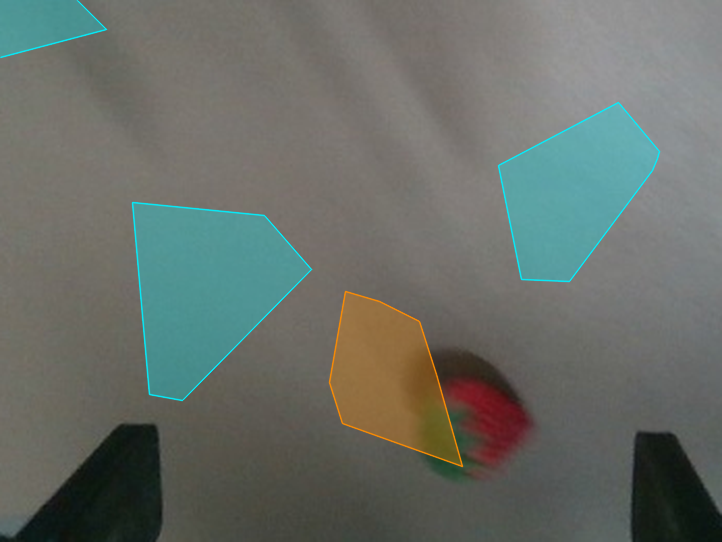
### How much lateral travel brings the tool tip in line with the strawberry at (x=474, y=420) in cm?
Around 1.8 cm to the right.

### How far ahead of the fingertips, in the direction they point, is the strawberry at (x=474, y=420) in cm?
The strawberry at (x=474, y=420): 9.4 cm.

